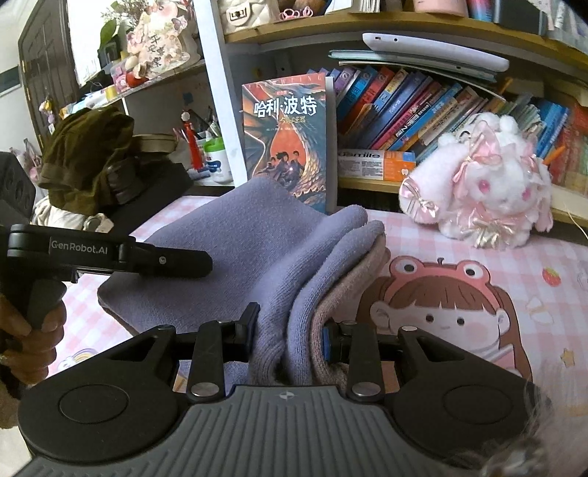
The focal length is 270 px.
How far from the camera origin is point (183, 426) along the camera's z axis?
4.2cm

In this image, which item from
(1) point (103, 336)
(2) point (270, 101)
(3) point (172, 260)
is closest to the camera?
(3) point (172, 260)

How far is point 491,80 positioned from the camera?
257 millimetres

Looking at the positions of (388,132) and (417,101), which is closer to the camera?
(417,101)

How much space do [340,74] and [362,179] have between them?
0.197 m

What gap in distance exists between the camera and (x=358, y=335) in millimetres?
80

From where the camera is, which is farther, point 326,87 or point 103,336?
point 326,87

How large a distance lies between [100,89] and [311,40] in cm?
72.3

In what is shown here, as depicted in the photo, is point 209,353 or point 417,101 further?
point 417,101

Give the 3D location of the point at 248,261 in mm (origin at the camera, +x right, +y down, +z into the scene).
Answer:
(-19, 9, 147)

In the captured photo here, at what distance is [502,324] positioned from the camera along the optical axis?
217mm

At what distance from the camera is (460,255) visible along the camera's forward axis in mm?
317

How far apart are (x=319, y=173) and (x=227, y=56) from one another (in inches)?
10.82

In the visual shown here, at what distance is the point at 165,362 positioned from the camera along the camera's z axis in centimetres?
6.7

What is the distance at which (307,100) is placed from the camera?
368 mm

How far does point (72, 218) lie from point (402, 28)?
2.419ft

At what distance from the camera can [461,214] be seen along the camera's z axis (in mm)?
313

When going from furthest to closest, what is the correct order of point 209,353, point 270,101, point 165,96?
1. point 165,96
2. point 270,101
3. point 209,353

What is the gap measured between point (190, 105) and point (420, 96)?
28.63 inches

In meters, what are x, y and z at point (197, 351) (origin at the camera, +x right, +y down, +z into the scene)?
(-0.024, 0.030, 0.070)

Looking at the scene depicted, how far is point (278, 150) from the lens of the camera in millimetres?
434

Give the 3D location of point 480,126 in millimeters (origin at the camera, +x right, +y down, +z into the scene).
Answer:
(236, -142, 246)

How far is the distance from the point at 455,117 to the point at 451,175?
0.570ft
